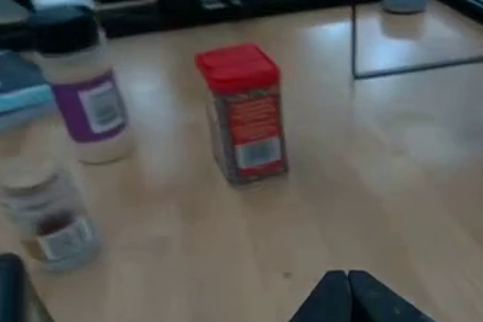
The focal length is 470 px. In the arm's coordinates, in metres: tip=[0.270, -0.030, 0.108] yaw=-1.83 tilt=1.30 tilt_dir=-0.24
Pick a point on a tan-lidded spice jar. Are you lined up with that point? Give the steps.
Tan-lidded spice jar: pixel (42, 202)
Where the gripper would land if lowered vertically: below the picture
Gap right in the picture: about -0.159 m
Gap up in the picture: about 0.134 m
Picture right, in the arm's axes = (cos(yaw), sin(yaw)) = (cos(-1.83), sin(-1.83)) = (-0.256, -0.967)
Picture up, in the arm's axes = (-sin(yaw), cos(yaw)) = (0.967, -0.256)
Move = gap right * picture right + gap up * picture up = -0.159 * (-0.256, -0.967) + 0.134 * (0.967, -0.256) = (0.170, 0.119) m
New position = tip + move = (0.270, -0.030) + (0.170, 0.119) = (0.440, 0.089) m
Distance to move = sqrt(0.170^2 + 0.119^2) = 0.208 m
Lined up (within 0.02 m)? 0.208 >= 0.02, so no
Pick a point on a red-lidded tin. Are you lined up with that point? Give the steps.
Red-lidded tin: pixel (238, 70)
Where the gripper would land if lowered vertically: below the picture
Gap right in the picture: about -0.055 m
Gap up in the picture: about 0.223 m
Picture right, in the arm's axes = (cos(yaw), sin(yaw)) = (cos(-1.83), sin(-1.83)) = (-0.256, -0.967)
Picture up, in the arm's axes = (-sin(yaw), cos(yaw)) = (0.967, -0.256)
Move = gap right * picture right + gap up * picture up = -0.055 * (-0.256, -0.967) + 0.223 * (0.967, -0.256) = (0.230, -0.004) m
New position = tip + move = (0.270, -0.030) + (0.230, -0.004) = (0.500, -0.034) m
Distance to move = sqrt(0.230^2 + (-0.004)^2) = 0.230 m
Lined up (within 0.02 m)? 0.230 >= 0.02, so no
